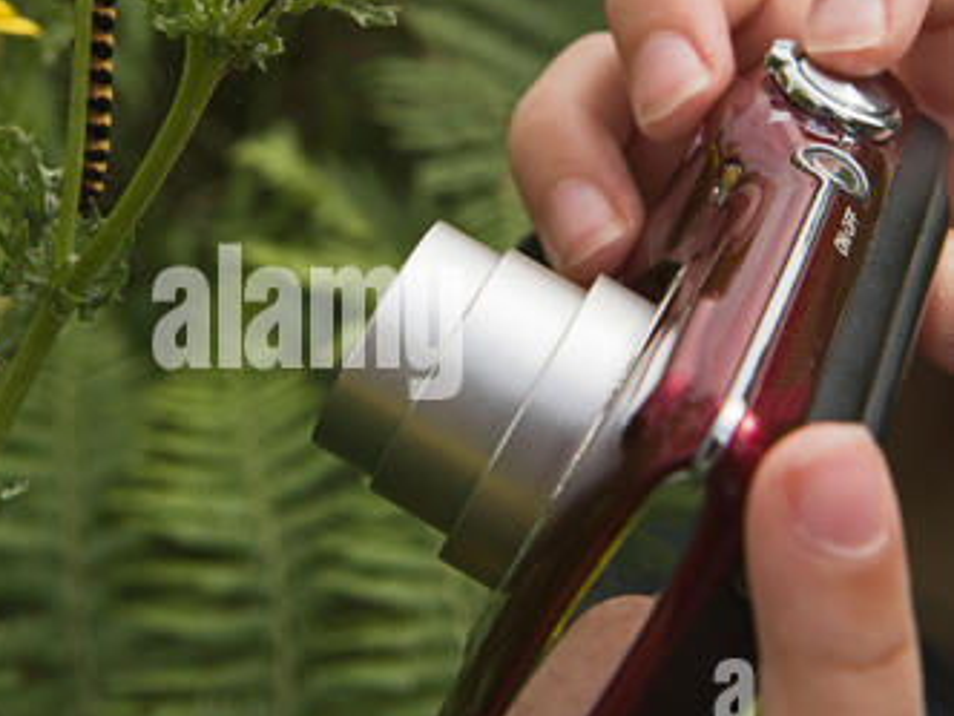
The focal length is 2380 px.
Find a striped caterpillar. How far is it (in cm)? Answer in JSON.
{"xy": [99, 90], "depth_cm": 25.7}
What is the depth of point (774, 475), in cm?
22.2
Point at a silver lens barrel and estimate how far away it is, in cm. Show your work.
Location: (481, 389)
Endpoints: (409, 510), (550, 271)
Span in the image = sqrt((550 - 409)^2 + (510 - 271)^2) = 277 px
Real span ≈ 3.0 cm
Distance from the camera = focal length * real span / span in the image = 2380 * 3.0 / 277 = 25.8 cm
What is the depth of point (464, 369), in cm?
25.7
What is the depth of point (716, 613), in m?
0.233
